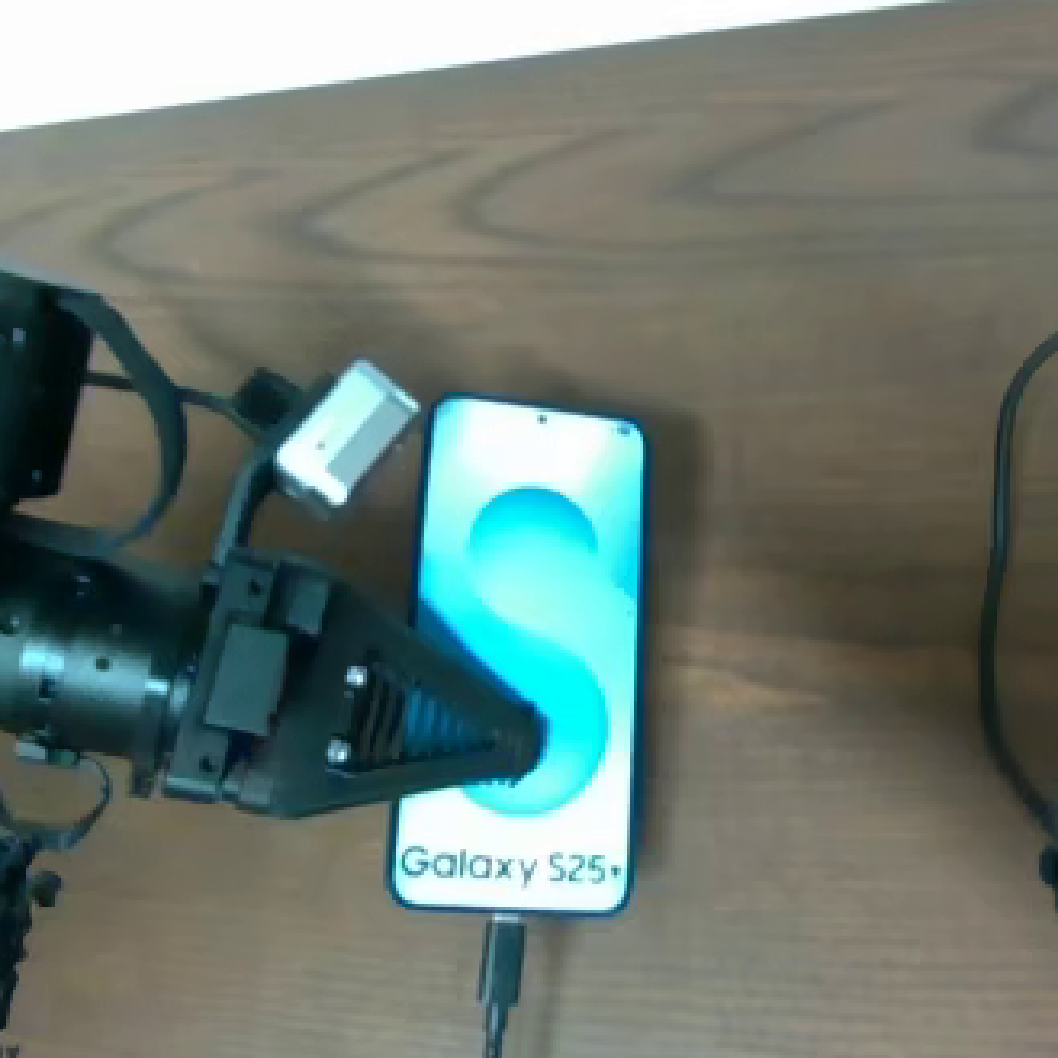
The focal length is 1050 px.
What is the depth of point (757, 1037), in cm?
32.1
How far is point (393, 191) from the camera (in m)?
0.53
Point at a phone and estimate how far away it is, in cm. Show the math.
Location: (532, 471)
Edges: (510, 908), (528, 407)
Apparent size = √((528 − 510)² + (908 − 407)²) = 501 px
Physical size ≈ 16.1 cm
Distance from the camera = focal length × physical size ÷ apparent size = 1050 × 16.1 ÷ 501 = 33.7 cm
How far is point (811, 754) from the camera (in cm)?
35.7
